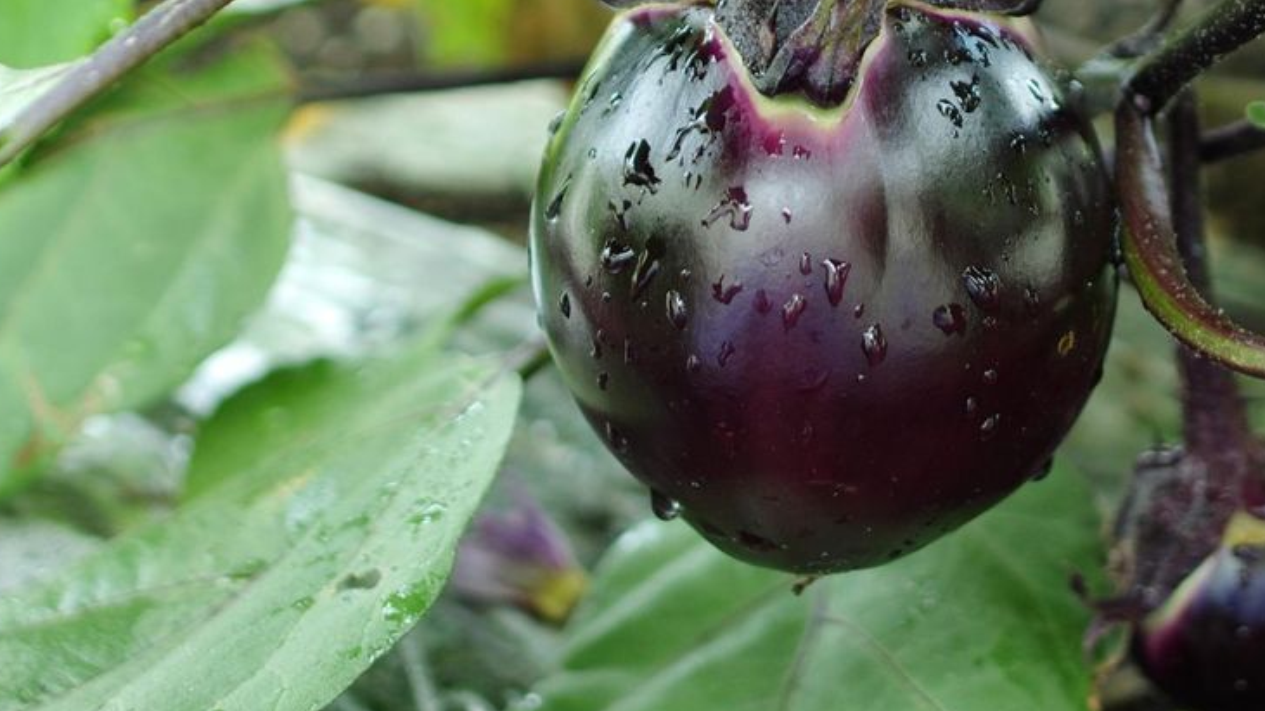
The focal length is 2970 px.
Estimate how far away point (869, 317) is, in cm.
42.8
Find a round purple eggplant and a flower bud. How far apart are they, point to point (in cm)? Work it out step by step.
Round purple eggplant: at (826, 281), depth ≈ 42.7 cm
Flower bud: at (518, 564), depth ≈ 65.5 cm
Offset across the image ≈ 10.5 cm
Depth offset = 65.5 - 42.7 = 22.8 cm
Total distance = √(offset across the image² + depth offset²) = √(10.5² + 22.8²) = 25.1 cm
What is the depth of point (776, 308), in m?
0.428
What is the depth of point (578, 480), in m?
0.695
